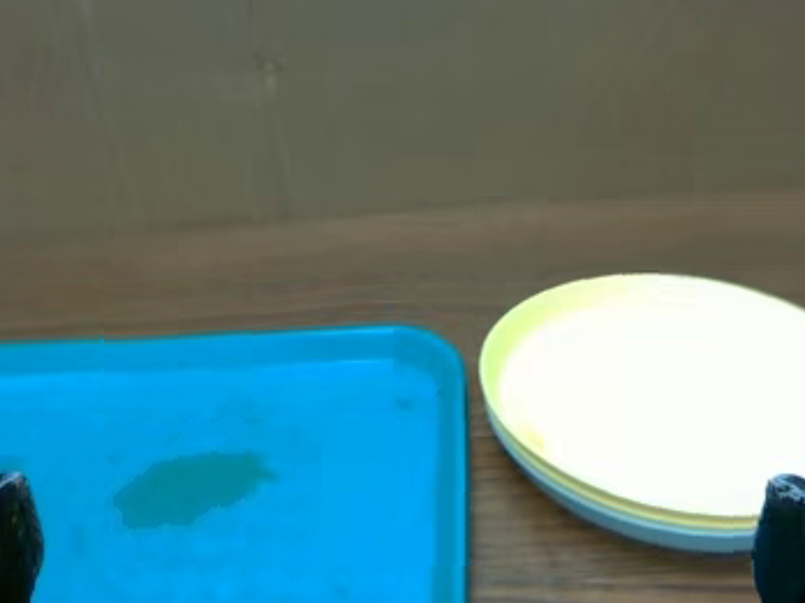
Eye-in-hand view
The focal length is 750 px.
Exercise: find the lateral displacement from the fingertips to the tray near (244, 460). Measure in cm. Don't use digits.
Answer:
left: eight centimetres
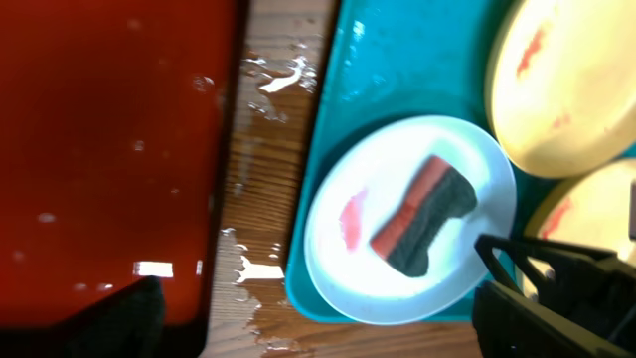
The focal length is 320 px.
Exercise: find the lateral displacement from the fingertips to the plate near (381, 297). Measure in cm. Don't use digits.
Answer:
right: six centimetres
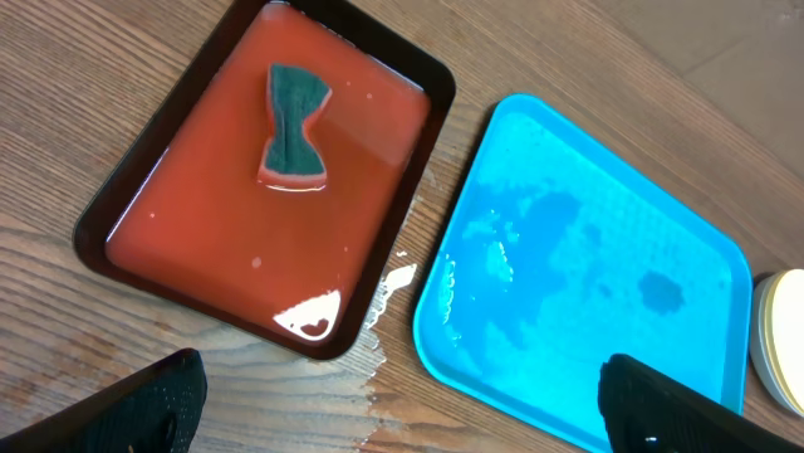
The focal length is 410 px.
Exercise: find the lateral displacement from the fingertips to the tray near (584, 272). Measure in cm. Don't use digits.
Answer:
right: nineteen centimetres
